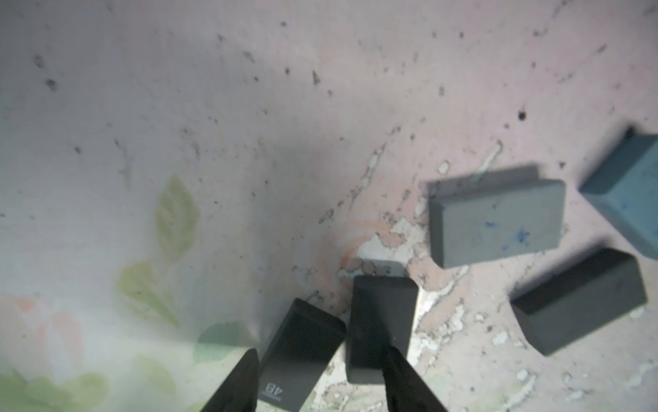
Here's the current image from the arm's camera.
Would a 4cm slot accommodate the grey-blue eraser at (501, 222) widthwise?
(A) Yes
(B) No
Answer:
A
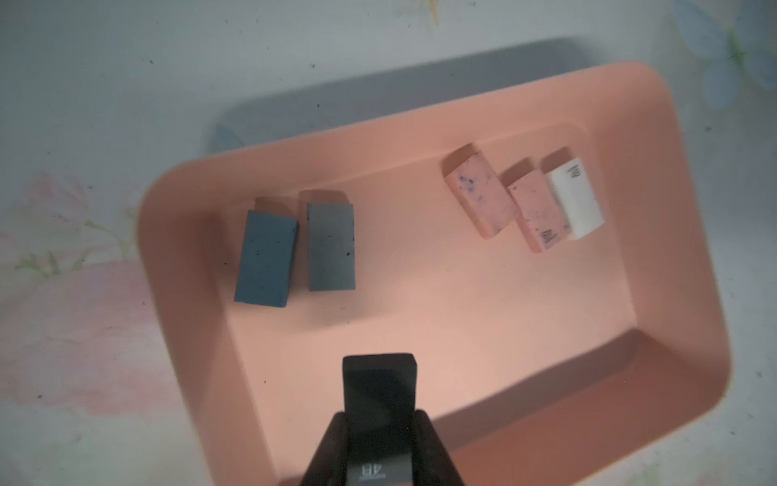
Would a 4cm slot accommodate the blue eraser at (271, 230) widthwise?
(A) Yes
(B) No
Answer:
A
